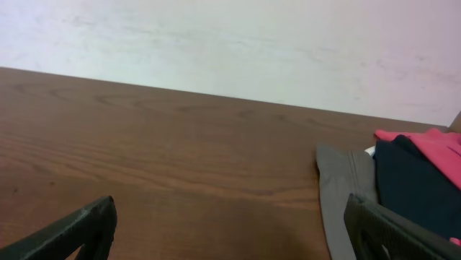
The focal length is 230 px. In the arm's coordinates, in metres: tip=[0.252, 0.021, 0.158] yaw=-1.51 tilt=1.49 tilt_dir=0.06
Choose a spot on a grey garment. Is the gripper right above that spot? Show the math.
Grey garment: pixel (346, 167)
Spot straight below the gripper: below the image
Offset right in the image ≈ 0.198 m
Offset up in the image ≈ 0.231 m
Image right, in the arm's axes = (cos(yaw), sin(yaw)) = (cos(-1.51), sin(-1.51)) = (0.061, -0.998)
Image up, in the arm's axes = (-sin(yaw), cos(yaw)) = (0.998, 0.061)
Move = offset right × image right + offset up × image up = 0.198 × (0.061, -0.998) + 0.231 × (0.998, 0.061) = (0.243, -0.184) m
Goal = tip + move = (0.252, 0.021) + (0.243, -0.184) = (0.495, -0.163) m
Distance to move = √(0.243² + (-0.184)²) = 0.305 m
Lined up (within 0.02 m)? 0.305 ≥ 0.02, so no
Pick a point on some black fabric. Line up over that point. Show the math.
Black fabric: pixel (420, 194)
Spot straight below the gripper: below the image
Offset right in the image ≈ 0.273 m
Offset up in the image ≈ 0.171 m
Image right, in the arm's axes = (cos(yaw), sin(yaw)) = (cos(-1.51), sin(-1.51)) = (0.061, -0.998)
Image up, in the arm's axes = (-sin(yaw), cos(yaw)) = (0.998, 0.061)
Move = offset right × image right + offset up × image up = 0.273 × (0.061, -0.998) + 0.171 × (0.998, 0.061) = (0.187, -0.262) m
Goal = tip + move = (0.252, 0.021) + (0.187, -0.262) = (0.439, -0.241) m
Distance to move = √(0.187² + (-0.262)²) = 0.322 m
Lined up to begin with (within 0.02 m)? 0.322 ≥ 0.02, so no
